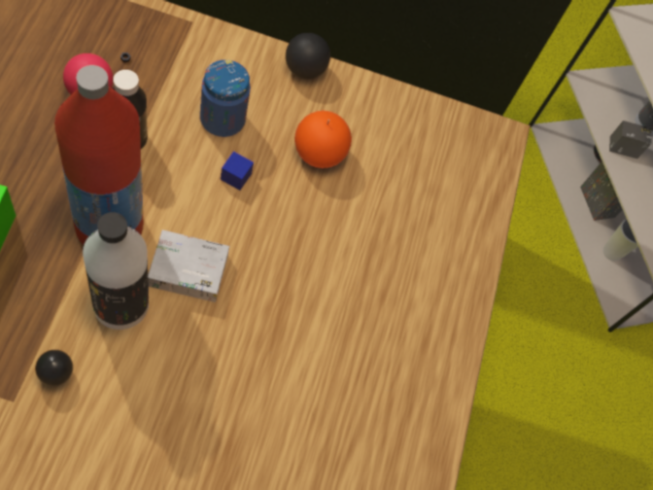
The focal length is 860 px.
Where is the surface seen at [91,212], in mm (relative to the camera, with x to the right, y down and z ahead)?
(-275, -38, 1006)

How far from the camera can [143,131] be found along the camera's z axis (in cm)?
115.0

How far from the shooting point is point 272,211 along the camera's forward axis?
1.173 meters

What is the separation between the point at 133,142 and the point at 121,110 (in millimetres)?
40

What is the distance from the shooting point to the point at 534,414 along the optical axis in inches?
70.57

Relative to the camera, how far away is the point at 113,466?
98.9 centimetres

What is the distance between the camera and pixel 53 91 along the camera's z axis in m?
1.199

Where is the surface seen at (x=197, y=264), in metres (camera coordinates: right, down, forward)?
(-0.163, 0.025, 1.088)

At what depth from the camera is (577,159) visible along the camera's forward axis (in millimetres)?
2104

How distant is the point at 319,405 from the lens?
1062 mm

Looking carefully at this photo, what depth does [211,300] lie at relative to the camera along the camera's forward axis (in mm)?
1097

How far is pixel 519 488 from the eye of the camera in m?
1.716

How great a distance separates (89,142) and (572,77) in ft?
4.423

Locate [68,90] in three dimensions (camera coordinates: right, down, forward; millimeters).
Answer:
(-350, -209, 1166)

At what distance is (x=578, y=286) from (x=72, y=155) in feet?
4.441

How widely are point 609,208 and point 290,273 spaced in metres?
1.108
